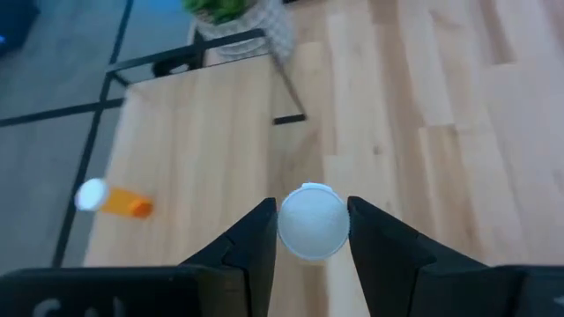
1. Determine whether the white cap at column 314, row 220 is narrower than 12mm. (yes/no)
no
2. Estimate how far the orange bottle at column 116, row 201 lies from the white cap at column 314, row 220 in the physical scene. Reply in plain English.
Measured in 3D, the distance from the white cap at column 314, row 220 to the orange bottle at column 116, row 201 is 217mm.
3. Can you see whether the white cap at column 314, row 220 or the orange bottle is farther from the camera? Reply in plain English.
Between the orange bottle and the white cap at column 314, row 220, the one that lies farther from the camera is the orange bottle.
